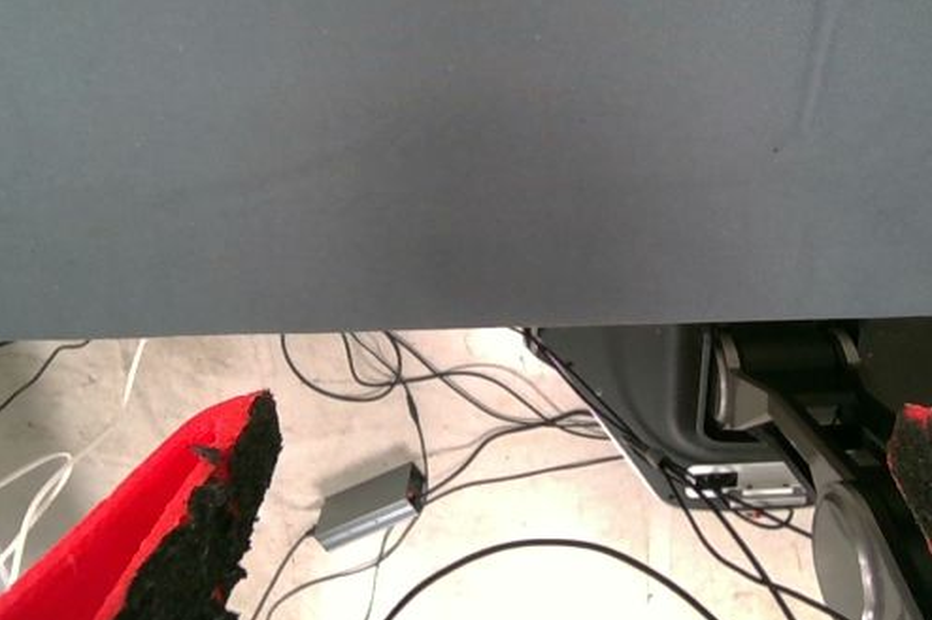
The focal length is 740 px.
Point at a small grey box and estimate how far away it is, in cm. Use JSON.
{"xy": [387, 500], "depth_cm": 141.1}
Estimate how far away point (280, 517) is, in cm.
155.0
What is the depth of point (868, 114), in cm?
24.3
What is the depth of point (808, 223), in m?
0.26
